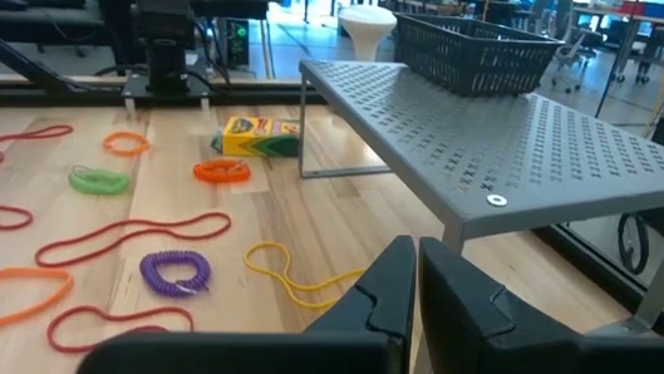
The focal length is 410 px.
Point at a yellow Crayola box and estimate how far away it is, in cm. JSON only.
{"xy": [254, 136], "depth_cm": 51.6}
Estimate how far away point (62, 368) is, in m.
0.236
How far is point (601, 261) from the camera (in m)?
0.372
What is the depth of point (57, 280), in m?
0.296
